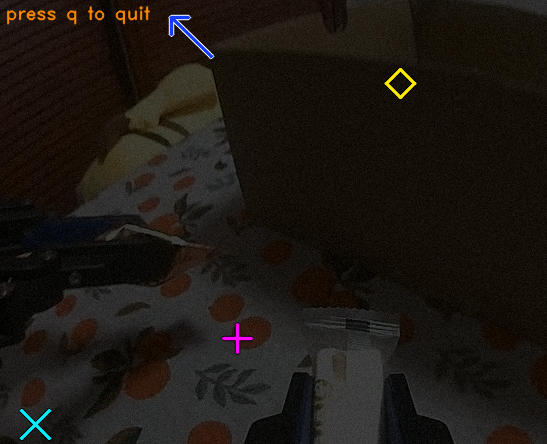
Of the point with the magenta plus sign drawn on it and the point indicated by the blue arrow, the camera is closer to the point with the magenta plus sign drawn on it.
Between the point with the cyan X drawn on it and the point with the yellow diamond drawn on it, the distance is 247 millimetres.
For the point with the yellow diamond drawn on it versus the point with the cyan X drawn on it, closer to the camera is the point with the yellow diamond drawn on it.
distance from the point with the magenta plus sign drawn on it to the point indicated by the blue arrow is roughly 825 millimetres
